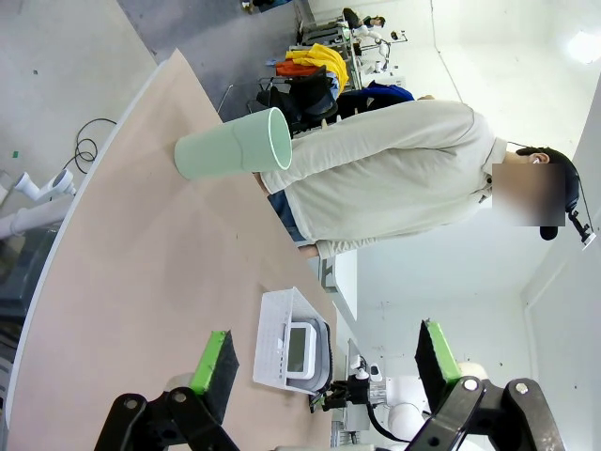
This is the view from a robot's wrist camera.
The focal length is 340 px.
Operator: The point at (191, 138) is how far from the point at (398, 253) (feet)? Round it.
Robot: Approx. 10 feet
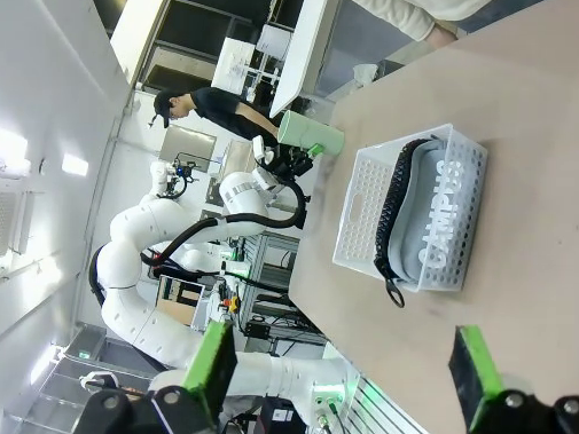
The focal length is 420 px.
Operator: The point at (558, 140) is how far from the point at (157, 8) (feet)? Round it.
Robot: Approx. 17 feet
